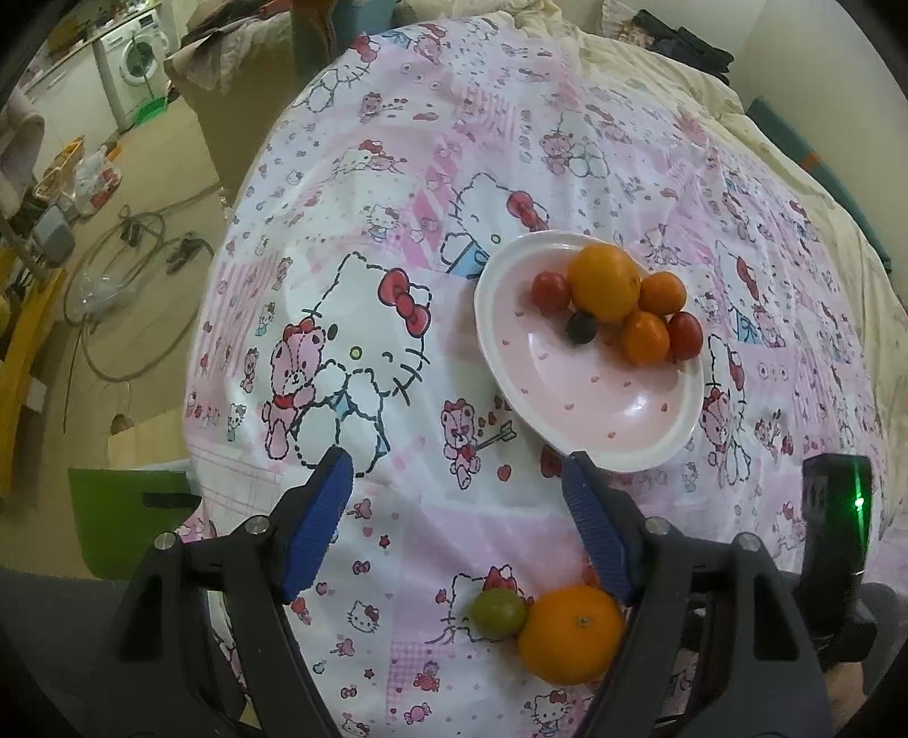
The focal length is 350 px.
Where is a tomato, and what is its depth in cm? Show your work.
Position in the image: (550, 293)
Endpoints: (541, 272), (558, 310)
Size in the image = sqrt((558 - 541)**2 + (310 - 272)**2) = 42 px
Real size ~ 3.1 cm
Depth = focal length * real size / size in the image = 350 * 3.1 / 42 = 25.8 cm
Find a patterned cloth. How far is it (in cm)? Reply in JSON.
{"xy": [446, 139], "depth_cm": 29.1}
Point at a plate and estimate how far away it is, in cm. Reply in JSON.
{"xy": [594, 403], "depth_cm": 23.6}
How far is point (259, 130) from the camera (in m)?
0.513
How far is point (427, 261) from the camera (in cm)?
23.8
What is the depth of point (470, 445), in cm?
20.4
